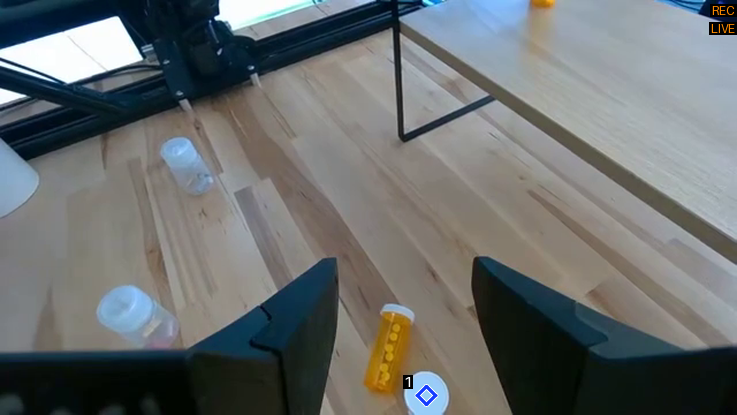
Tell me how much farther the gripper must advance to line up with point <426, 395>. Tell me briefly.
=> Approximately 7.3 cm.
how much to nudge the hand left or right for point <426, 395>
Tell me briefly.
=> It comes to 1.9 cm to the right.
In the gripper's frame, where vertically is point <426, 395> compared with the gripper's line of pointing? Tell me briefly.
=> Should be 12.6 cm down.
